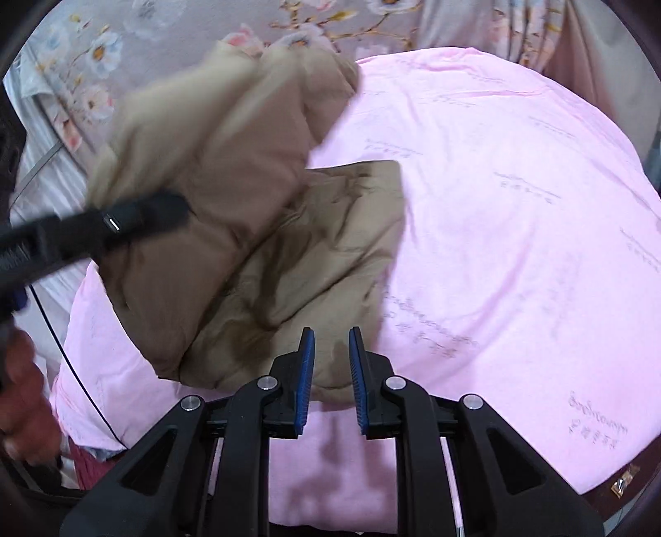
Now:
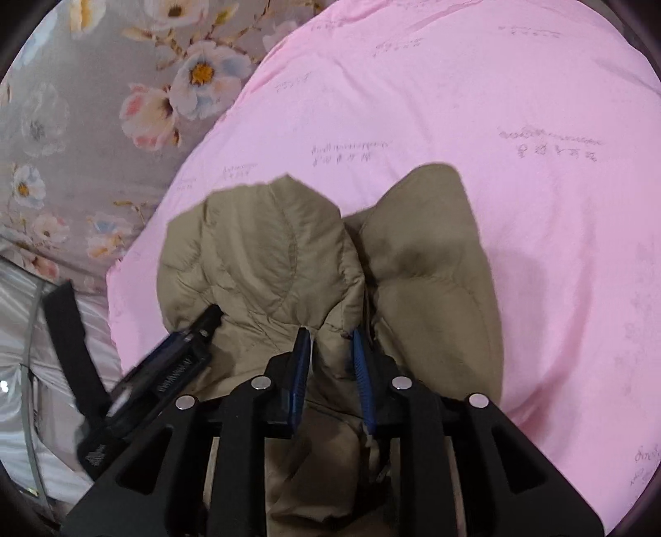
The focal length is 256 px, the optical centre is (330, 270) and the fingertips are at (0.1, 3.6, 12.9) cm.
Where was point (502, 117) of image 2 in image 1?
[500, 165]
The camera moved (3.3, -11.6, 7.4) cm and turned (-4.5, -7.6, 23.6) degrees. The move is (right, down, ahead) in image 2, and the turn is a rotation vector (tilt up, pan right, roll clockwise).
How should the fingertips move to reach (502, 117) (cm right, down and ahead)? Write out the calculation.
Same point in image 1: (500, 165)
Lens distortion: too large to triangulate
Estimated depth: about 15.0 cm
Right of the camera: about 14.5 cm
Down from the camera: about -12.9 cm
Offset = (right, down, depth) - fingertips = (14.5, -12.9, 15.0) - (0.1, 3.6, 12.9) = (14.4, -16.5, 2.1) cm
Is that point where the fingertips would close? no
